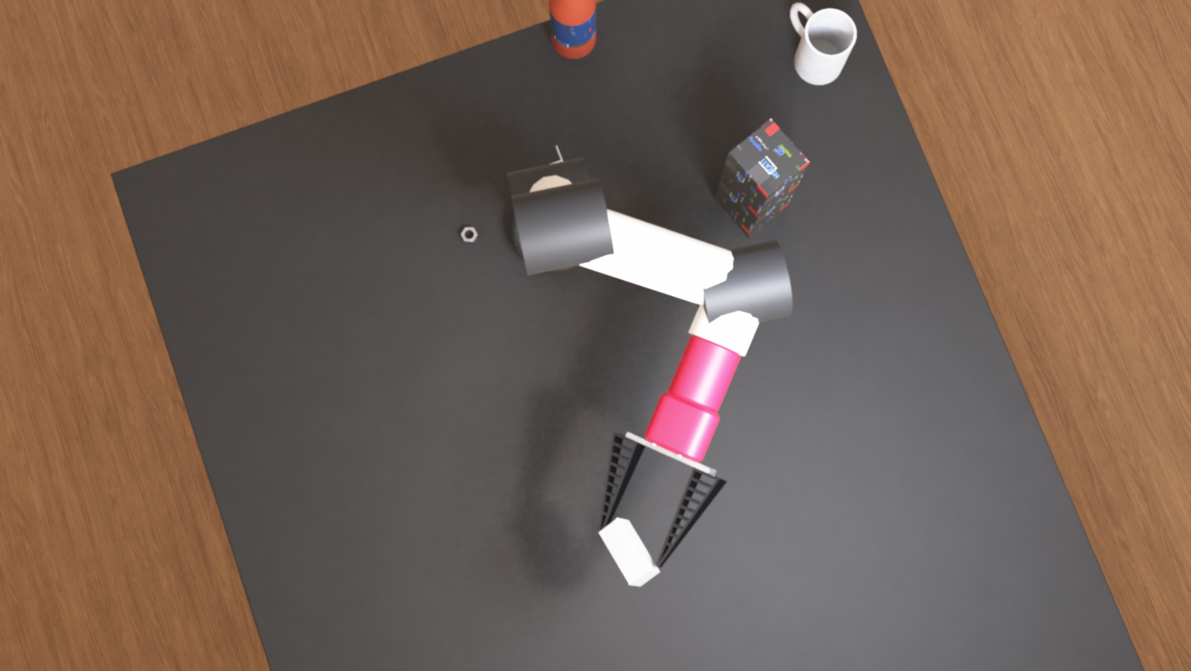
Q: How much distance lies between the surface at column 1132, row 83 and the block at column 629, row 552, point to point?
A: They're about 6.2 ft apart.
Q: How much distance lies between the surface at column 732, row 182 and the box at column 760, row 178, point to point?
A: They're about 0.3 ft apart.
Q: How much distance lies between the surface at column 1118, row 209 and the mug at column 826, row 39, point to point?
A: They're about 4.0 ft apart.
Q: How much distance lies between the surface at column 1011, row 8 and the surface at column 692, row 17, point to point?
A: They're about 4.1 ft apart.
